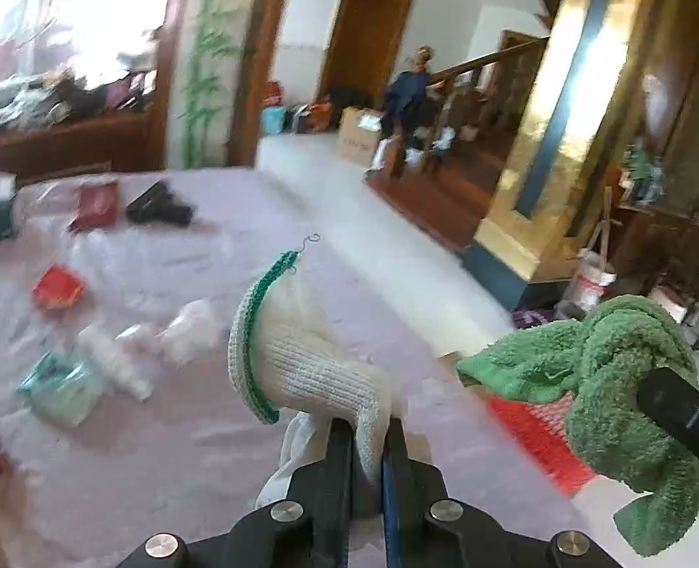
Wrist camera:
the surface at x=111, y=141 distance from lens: 81.1 centimetres.
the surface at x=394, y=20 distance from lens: 440.4 centimetres.
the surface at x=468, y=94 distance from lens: 315.0 centimetres.
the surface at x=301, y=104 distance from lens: 447.8 centimetres.
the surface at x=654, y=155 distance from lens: 202.8 centimetres.
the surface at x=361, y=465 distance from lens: 9.8 centimetres.
